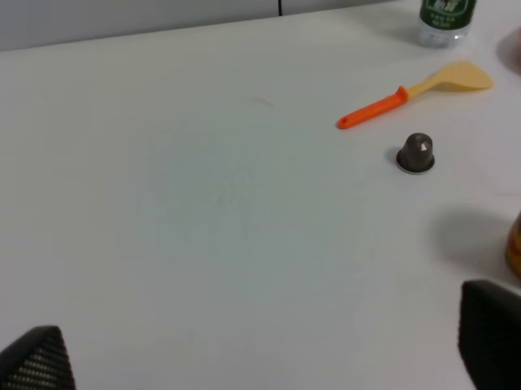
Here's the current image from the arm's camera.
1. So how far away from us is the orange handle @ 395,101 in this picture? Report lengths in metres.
~0.532 metres
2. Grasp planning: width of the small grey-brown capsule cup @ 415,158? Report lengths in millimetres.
~32 millimetres
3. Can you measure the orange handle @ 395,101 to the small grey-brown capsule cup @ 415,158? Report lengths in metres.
~0.089 metres
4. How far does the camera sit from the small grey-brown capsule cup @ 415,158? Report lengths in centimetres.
~47.3 centimetres
